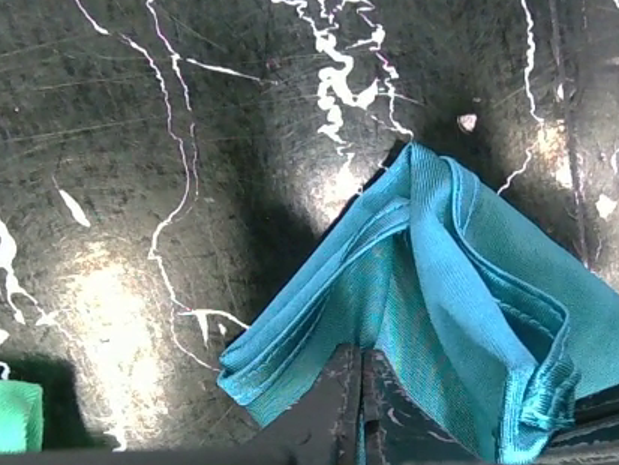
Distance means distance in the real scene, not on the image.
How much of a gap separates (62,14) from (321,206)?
0.074 metres

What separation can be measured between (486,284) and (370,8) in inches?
2.95

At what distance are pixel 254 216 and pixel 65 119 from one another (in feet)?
0.161

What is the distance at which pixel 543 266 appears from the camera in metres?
0.145

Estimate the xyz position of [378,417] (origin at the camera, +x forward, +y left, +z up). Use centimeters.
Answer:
(9.3, -1.1, -3.0)

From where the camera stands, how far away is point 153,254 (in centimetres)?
15.3

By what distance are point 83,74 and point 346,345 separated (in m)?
0.089

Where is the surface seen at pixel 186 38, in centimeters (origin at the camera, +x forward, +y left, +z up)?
(14.8, 2.9, 4.6)

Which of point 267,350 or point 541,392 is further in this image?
point 267,350

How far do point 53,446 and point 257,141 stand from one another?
0.315 ft

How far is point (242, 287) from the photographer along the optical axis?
156 millimetres

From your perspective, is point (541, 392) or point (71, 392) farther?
point (71, 392)

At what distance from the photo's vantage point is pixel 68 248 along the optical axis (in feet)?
0.495

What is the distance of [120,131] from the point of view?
0.488ft

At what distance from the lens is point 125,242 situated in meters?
0.152

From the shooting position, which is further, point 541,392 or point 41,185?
point 41,185

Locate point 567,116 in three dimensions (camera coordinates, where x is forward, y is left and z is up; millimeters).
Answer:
(158, -71, 32)

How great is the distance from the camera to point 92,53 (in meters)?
0.146

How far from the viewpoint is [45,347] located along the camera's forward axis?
0.502ft

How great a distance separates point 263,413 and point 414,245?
5.8 centimetres

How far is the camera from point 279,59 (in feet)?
0.492
